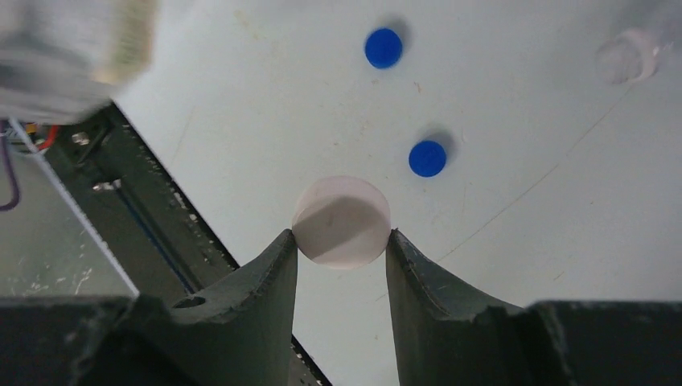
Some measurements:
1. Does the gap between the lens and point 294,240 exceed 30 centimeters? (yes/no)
no
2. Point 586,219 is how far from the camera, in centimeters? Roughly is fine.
26 centimeters
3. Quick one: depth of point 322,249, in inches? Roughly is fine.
5 inches
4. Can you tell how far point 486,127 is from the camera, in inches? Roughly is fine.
11 inches
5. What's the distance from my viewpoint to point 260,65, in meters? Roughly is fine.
0.32 meters
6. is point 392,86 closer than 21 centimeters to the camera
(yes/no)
no
